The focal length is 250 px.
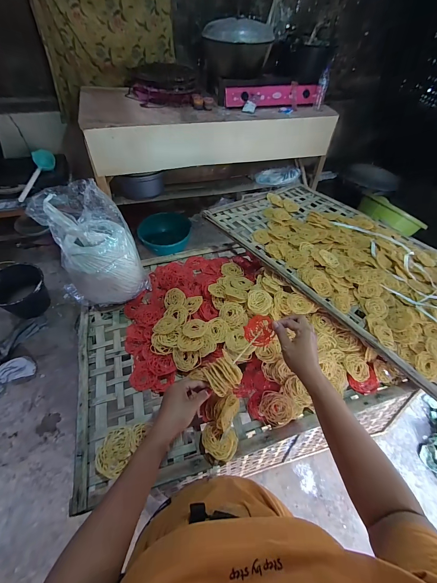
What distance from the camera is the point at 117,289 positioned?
0.66 metres

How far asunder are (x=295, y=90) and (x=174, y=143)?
959 millimetres

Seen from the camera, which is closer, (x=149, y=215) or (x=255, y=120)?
(x=255, y=120)

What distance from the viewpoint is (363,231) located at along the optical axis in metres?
0.91

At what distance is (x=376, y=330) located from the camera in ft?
2.04

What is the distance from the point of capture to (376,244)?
81.5cm

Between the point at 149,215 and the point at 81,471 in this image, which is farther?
the point at 149,215

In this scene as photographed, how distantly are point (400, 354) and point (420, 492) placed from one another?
1174mm

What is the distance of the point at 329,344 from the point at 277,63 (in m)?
2.05

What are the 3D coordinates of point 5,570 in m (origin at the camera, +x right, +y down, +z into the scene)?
(-0.856, 1.122, 1.020)

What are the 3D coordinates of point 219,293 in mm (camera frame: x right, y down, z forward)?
(3, 6, 717)

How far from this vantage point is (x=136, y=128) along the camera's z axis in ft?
4.92

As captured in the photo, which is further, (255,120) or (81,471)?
(255,120)

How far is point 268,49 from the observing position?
163.1 cm

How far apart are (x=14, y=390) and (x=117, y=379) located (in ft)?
4.34

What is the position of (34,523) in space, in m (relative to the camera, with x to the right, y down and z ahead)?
(-0.839, 1.056, 1.156)

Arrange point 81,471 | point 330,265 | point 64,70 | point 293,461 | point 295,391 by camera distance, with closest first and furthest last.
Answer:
point 81,471 → point 295,391 → point 330,265 → point 293,461 → point 64,70

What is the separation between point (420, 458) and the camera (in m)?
1.34

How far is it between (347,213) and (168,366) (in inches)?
36.44

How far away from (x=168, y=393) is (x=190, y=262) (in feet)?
1.54

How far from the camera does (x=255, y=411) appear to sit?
0.56 metres

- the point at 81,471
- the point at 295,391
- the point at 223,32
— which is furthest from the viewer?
the point at 223,32

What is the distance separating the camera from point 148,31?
173.2 centimetres
